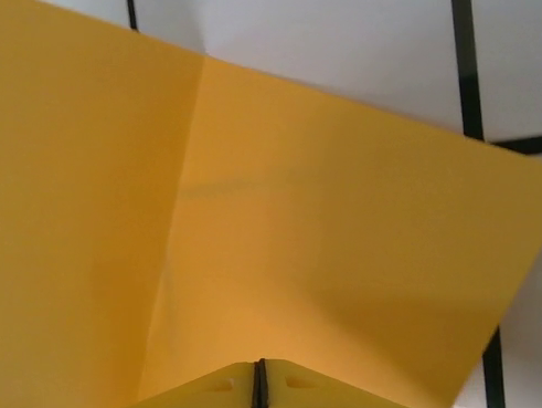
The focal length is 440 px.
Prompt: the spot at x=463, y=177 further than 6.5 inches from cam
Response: no

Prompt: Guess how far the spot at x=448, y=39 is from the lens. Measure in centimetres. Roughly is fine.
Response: 10 centimetres

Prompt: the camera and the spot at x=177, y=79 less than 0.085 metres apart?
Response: no

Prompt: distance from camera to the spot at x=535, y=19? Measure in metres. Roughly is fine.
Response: 0.09 metres

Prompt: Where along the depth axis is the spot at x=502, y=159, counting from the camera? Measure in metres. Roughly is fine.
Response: 0.09 metres

